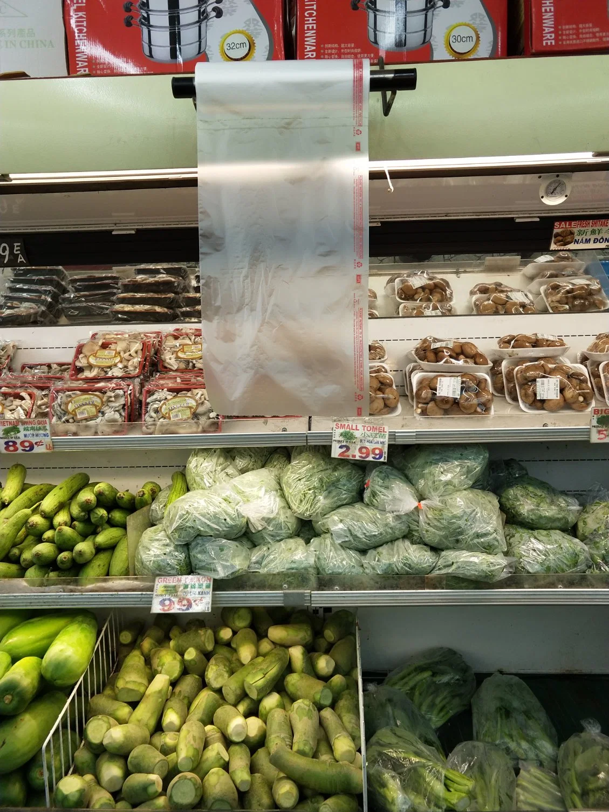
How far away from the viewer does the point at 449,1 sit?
I'd estimate 1.52 meters.
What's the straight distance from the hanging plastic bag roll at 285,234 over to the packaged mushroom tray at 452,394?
I get 0.75 meters.
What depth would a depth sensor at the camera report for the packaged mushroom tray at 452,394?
Its depth is about 1.68 meters.
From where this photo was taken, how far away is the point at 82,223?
1.98 meters from the camera.
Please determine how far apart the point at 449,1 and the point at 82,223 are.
About 1.06 meters, straight-line.
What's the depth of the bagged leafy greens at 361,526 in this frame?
Around 1.60 meters.
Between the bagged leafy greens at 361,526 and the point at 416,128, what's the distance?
I get 0.81 meters.
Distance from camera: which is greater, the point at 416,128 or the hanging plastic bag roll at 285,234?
That's the point at 416,128.
